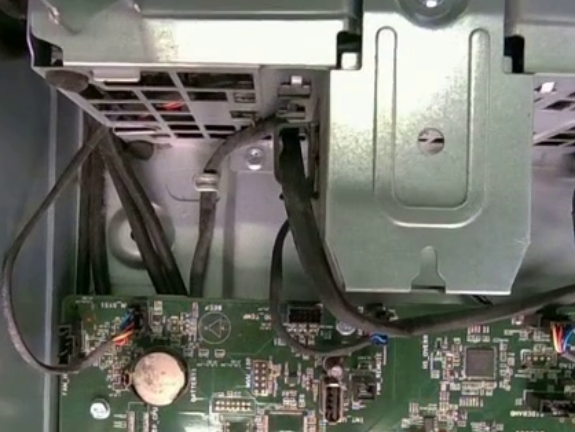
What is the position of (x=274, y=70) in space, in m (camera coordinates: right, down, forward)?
(-0.003, -0.035, 0.135)

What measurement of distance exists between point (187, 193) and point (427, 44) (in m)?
0.126

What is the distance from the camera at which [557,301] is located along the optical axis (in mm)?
199

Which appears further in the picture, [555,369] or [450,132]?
[555,369]

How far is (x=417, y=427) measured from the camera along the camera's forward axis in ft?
0.676

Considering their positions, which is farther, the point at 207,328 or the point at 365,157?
the point at 207,328

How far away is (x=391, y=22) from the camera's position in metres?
0.132

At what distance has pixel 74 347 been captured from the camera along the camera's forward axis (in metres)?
0.201

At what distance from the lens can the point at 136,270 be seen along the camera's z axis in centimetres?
22.4

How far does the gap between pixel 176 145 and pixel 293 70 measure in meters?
0.103

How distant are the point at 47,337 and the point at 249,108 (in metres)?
0.114

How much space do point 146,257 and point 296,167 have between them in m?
0.098

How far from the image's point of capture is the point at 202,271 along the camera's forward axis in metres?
0.222

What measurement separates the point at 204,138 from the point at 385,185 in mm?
106

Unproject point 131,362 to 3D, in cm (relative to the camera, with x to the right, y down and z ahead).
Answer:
(-5.9, 5.5, 19.9)

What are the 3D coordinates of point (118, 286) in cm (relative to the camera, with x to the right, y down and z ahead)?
(-7.1, 3.0, 22.4)

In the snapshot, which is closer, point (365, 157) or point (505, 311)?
point (365, 157)

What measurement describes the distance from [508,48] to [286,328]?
12.2 centimetres

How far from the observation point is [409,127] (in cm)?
13.0

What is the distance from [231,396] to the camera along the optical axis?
0.205 m

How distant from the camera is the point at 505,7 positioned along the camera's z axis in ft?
0.440
